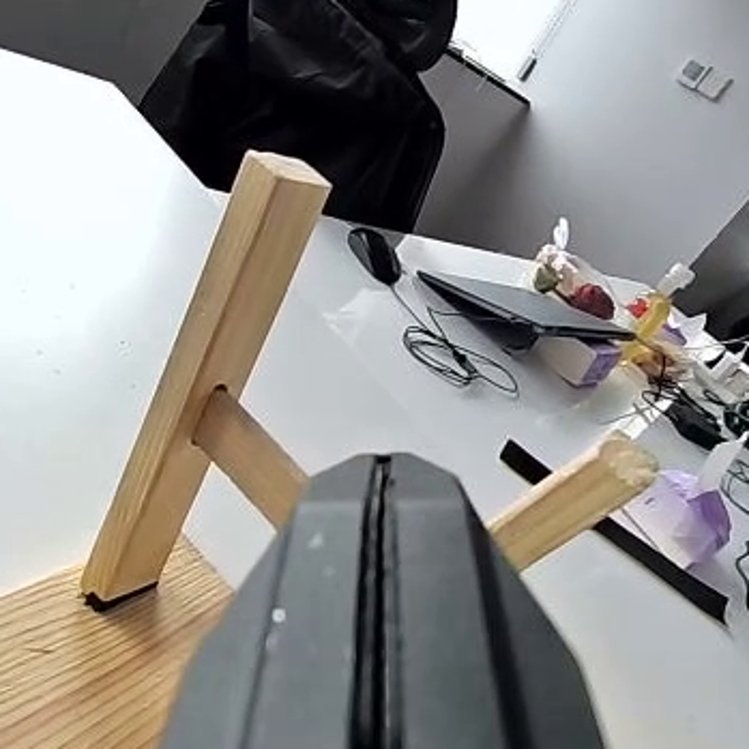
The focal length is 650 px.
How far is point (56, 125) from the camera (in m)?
0.70
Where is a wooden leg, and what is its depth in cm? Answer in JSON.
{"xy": [604, 479], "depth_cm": 20.1}
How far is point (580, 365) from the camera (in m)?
0.97
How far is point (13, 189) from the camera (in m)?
0.57
